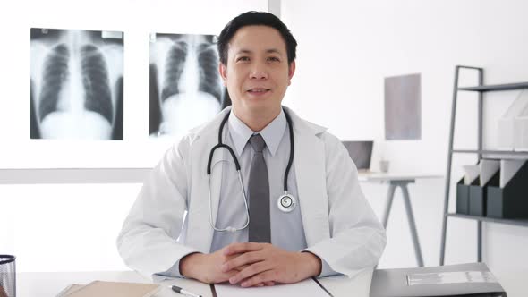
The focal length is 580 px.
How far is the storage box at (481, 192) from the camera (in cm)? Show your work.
Edge pixels: (498, 169), (479, 216)
Physical size ≈ 28.7 cm
Size in the image = √((498 − 479)² + (216 − 169)²) = 51 px
Distance from the camera = focal length × physical size / size in the image = 580 × 28.7 / 51 = 326.4 cm
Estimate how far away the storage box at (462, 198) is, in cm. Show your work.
Edge pixels: (462, 176), (461, 214)
Physical size ≈ 22.6 cm
Size in the image = √((462 − 461)² + (214 − 176)²) = 38 px
Distance from the camera = focal length × physical size / size in the image = 580 × 22.6 / 38 = 344.9 cm
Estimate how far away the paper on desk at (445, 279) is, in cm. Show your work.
Edge pixels: (407, 279), (493, 276)
Physical size ≈ 16.9 cm
Size in the image = √((493 − 407)² + (279 − 276)²) = 86 px
Distance from the camera = focal length × physical size / size in the image = 580 × 16.9 / 86 = 114.0 cm
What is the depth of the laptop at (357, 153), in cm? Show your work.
Edge pixels: (342, 142), (373, 142)
Physical size ≈ 23.7 cm
Size in the image = 373 − 342 = 31 px
Distance from the camera = focal length × physical size / size in the image = 580 × 23.7 / 31 = 443.4 cm
